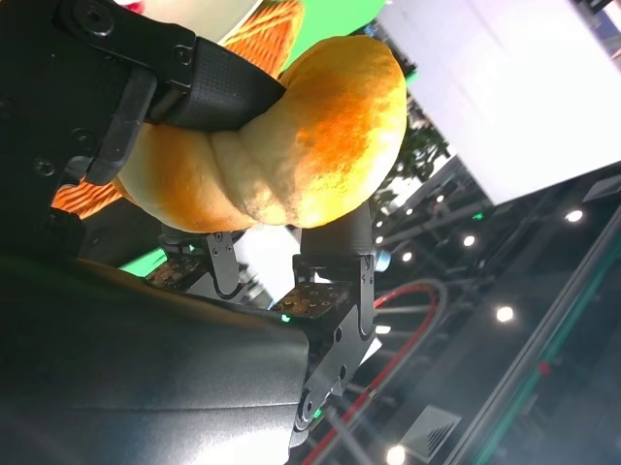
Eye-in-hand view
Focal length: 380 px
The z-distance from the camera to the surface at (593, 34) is 1.70 m.
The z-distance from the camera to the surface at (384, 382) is 4.20 m.
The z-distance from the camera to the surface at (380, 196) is 4.51 m.
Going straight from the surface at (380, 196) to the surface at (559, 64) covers 2.72 m.
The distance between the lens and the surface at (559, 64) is 1.86 m.
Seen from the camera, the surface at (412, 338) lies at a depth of 4.48 m.
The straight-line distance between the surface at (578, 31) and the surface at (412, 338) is 3.52 m.
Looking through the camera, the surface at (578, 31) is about 1.74 m away.
